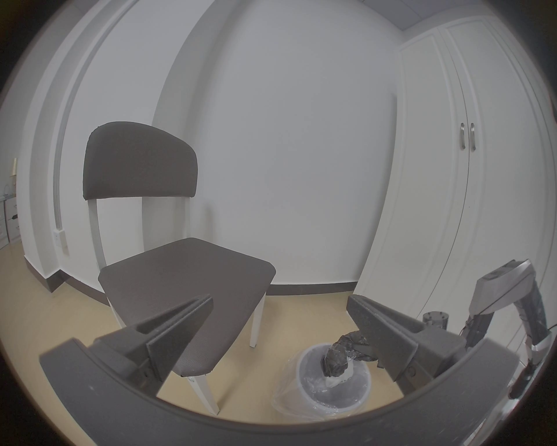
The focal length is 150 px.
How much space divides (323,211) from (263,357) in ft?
2.63

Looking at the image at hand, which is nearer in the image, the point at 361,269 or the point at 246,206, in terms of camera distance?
the point at 246,206

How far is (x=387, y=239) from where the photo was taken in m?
0.66

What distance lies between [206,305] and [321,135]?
88.8 centimetres

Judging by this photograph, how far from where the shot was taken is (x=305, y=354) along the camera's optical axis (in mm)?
354

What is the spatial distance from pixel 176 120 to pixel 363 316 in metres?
0.80

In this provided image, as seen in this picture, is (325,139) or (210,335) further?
(325,139)

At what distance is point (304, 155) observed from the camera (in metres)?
0.75

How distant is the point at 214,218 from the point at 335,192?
689 millimetres

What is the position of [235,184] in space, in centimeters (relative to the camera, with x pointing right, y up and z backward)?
(-21.7, 19.3, -72.1)

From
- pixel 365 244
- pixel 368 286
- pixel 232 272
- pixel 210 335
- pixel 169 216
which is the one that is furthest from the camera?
pixel 365 244

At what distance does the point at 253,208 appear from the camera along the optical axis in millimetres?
773

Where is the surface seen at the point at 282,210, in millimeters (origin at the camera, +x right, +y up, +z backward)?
(18, 71, -806)

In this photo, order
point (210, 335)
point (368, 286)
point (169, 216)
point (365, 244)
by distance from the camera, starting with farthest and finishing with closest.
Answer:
point (365, 244) > point (368, 286) > point (169, 216) > point (210, 335)

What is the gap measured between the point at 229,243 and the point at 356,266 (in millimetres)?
925

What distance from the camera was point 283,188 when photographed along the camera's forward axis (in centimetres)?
77.6

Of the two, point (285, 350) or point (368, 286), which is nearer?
point (285, 350)

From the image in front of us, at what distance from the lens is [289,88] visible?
63.3cm

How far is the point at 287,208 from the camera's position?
31.80 inches

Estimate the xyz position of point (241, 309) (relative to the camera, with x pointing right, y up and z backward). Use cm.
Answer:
(-7.4, -17.0, -26.6)

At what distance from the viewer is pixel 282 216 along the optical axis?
0.81 m

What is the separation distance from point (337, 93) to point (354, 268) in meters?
1.19

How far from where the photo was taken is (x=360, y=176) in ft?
2.78
